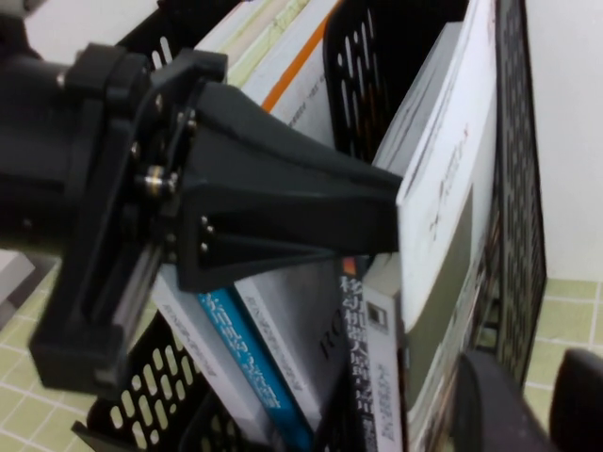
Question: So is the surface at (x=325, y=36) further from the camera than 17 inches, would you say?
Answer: no

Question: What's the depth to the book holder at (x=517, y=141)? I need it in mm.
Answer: approx. 302 millimetres

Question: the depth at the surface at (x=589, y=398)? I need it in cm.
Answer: approx. 10.1 centimetres

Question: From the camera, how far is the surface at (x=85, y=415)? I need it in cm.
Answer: approx. 53.1 centimetres

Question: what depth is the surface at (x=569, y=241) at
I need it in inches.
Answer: approx. 17.3 inches

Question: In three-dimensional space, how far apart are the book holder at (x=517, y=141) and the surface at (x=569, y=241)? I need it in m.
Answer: approx. 0.175 metres

